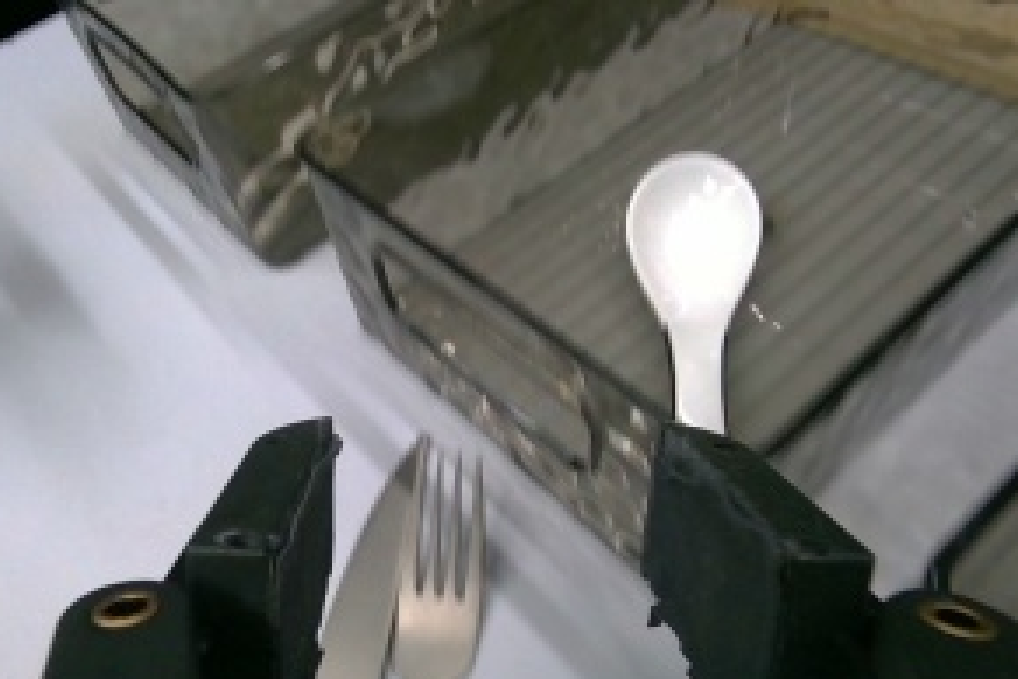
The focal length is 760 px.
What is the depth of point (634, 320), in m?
0.254
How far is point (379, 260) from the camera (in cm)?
21.5
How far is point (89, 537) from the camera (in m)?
0.243
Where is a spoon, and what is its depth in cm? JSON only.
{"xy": [690, 208], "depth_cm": 24.9}
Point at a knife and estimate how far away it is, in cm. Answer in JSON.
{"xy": [362, 614], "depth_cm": 21.0}
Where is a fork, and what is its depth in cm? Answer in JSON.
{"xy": [439, 607], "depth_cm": 20.9}
